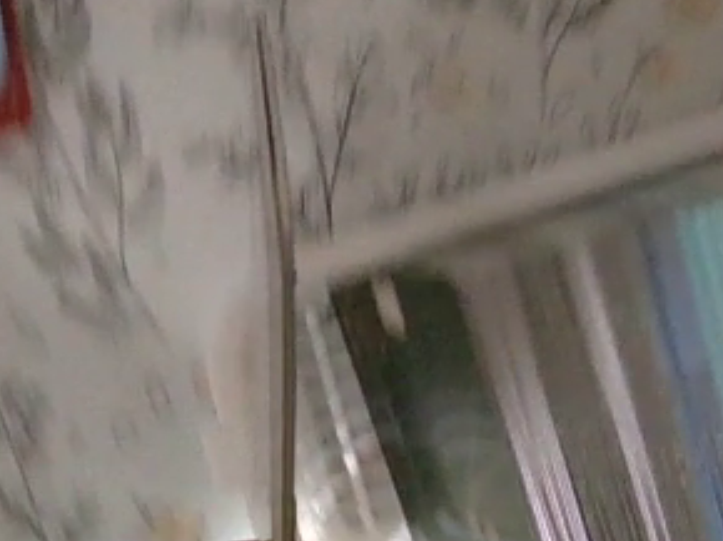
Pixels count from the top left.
Between the spot at pixel <557, 440> and the white tray at <656, 155>, what's the distance? No need to be exact. -> Roughly 6 cm
Between the spot at pixel <487, 317> and the spot at pixel <302, 193>, what's the distance? No need to be exact. -> Roughly 6 cm
Between the spot at pixel <213, 360> and the spot at pixel <56, 305>, what's the distance? No need to be exact. -> Roughly 4 cm
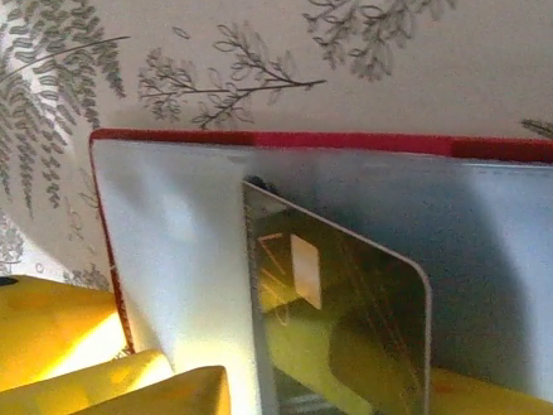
Between the spot at pixel <519, 80> and the black VIP credit card at <340, 355>, what's the distance? No need to be exact. -> Roughly 5 cm
Between the spot at pixel <478, 100> and the spot at pixel <406, 276>, what's the distance? No need to be exact. -> Roughly 3 cm
Between the spot at pixel <209, 343> and the spot at pixel <537, 72>, what's the distance? No need to be exact. -> Roughly 10 cm
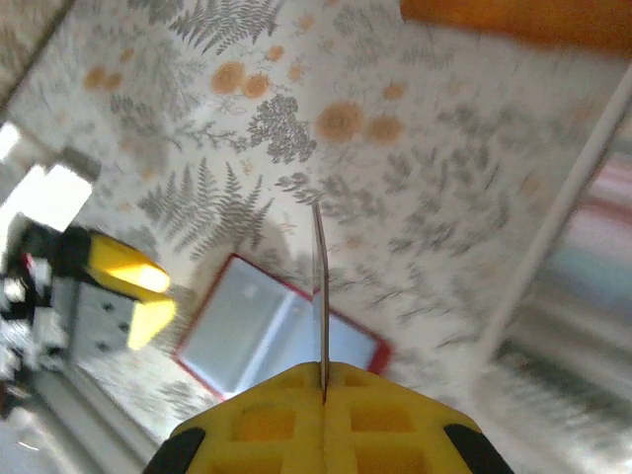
Between the holder at <268, 337> and the spot at pixel <133, 201>, what's the distance? No need to be exact. -> Roughly 22 cm
Between the spot at pixel <492, 327> and the spot at pixel <238, 402>, what's the distance? No need to be exact. -> Roughly 18 cm
Between the spot at pixel <567, 291> and the spot at pixel <327, 394>, what's the distance? No need to be exact. -> Roughly 17 cm
